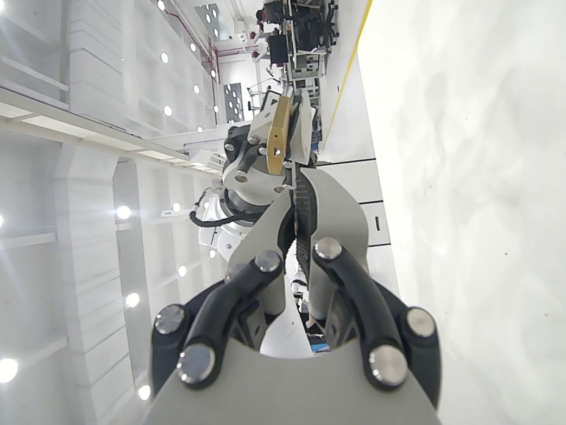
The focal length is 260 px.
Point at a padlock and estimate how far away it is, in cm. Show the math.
Location: (277, 141)
Opposite edges: (272, 173), (283, 95)
Apparent size = sqrt((283 - 272)**2 + (173 - 95)**2) = 79 px
Actual size ~ 5.5 cm
Depth = focal length * actual size / apparent size = 260 * 5.5 / 79 = 18.1 cm
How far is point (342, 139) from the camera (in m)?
3.917
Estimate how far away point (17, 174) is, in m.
2.072
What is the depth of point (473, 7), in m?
0.217
